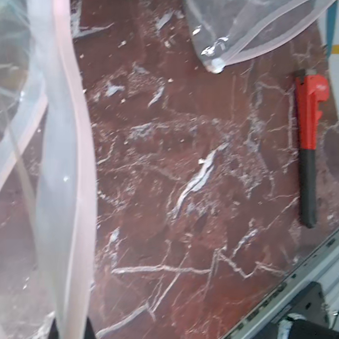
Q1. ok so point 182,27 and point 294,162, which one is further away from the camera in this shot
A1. point 294,162

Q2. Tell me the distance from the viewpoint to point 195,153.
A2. 439mm

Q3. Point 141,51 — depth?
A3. 379mm

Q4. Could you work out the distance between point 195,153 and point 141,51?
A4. 135mm

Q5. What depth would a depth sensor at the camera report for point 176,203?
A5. 416mm

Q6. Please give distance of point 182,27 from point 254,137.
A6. 181mm

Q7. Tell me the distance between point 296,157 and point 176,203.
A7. 258mm

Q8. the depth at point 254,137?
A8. 524mm

